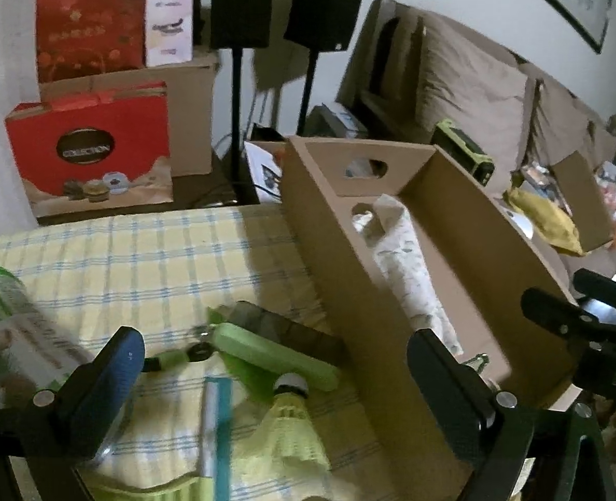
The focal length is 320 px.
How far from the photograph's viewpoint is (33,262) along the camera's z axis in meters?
0.250

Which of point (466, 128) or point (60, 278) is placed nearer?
point (60, 278)

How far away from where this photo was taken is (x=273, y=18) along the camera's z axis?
0.782m

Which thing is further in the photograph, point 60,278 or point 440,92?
point 440,92

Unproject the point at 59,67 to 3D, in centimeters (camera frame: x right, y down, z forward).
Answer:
(-45.3, -34.1, 38.7)

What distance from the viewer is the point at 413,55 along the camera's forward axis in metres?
0.801

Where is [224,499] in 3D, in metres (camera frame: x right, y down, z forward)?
(-0.051, 0.171, 0.164)

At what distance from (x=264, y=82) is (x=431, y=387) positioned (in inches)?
41.23

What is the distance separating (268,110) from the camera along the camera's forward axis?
1.020 metres

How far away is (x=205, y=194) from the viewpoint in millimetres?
652

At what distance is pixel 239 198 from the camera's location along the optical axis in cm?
69.9

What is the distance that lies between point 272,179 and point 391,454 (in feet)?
1.891

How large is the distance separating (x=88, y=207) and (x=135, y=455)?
538 millimetres

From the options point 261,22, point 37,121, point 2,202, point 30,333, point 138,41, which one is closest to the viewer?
point 30,333

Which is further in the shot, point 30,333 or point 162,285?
point 162,285

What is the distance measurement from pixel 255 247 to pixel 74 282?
19.6 centimetres

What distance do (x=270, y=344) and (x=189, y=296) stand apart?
3.88 inches

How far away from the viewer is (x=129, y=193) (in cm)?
55.6

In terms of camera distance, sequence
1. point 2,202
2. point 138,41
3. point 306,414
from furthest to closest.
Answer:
point 138,41 → point 2,202 → point 306,414

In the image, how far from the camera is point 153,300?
10.47 inches

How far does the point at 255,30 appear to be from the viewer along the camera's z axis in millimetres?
575

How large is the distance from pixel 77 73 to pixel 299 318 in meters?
0.584

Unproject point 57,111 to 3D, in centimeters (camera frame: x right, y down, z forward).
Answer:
(-41.1, -23.2, 37.3)
